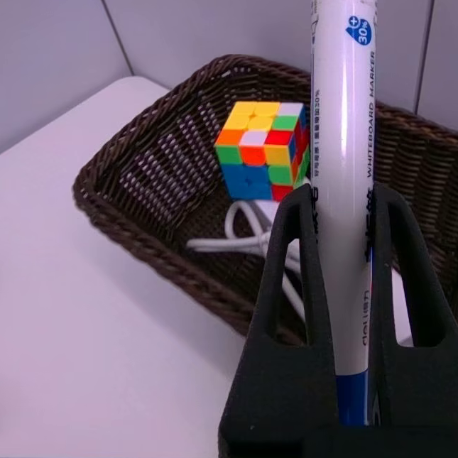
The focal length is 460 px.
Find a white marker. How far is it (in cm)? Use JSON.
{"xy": [343, 162], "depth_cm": 11.6}
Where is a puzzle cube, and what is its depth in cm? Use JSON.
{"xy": [263, 149], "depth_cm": 32.7}
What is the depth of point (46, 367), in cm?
35.3
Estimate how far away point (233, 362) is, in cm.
34.5
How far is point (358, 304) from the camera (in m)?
0.121
